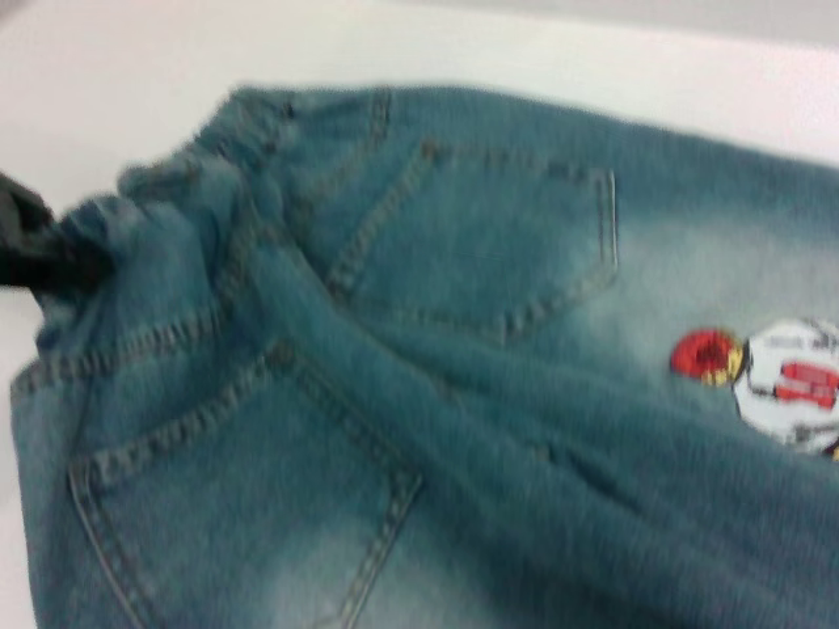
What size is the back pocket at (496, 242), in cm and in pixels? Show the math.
True size ≈ 13.2 cm
Endpoints: (368, 213), (615, 270)
Apparent size = √((615 − 368)² + (270 − 213)²) = 253 px
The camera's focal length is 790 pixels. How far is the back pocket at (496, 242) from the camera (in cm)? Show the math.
Depth = focal length × true size / apparent size = 790 × 13.2 / 253 = 41.2 cm
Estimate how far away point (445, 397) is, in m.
0.323
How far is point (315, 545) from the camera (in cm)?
30.6
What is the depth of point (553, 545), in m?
0.280
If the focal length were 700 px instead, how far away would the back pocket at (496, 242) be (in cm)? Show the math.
Depth = focal length × true size / apparent size = 700 × 13.2 / 253 = 36.5 cm
